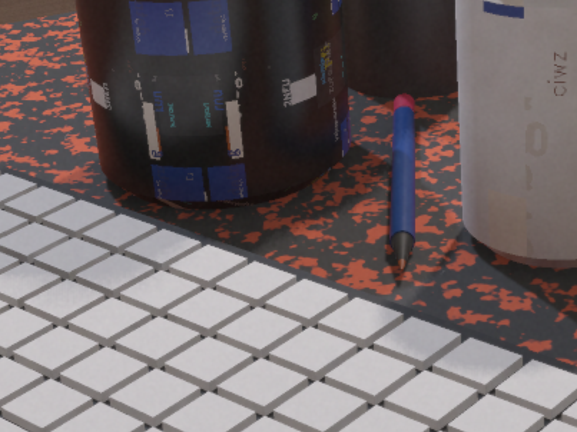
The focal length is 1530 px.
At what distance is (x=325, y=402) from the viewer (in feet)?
1.204

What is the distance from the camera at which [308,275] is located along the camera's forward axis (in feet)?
1.419

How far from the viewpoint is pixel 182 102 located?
0.487 meters

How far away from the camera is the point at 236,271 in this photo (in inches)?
17.18

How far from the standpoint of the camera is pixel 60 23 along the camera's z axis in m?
0.701
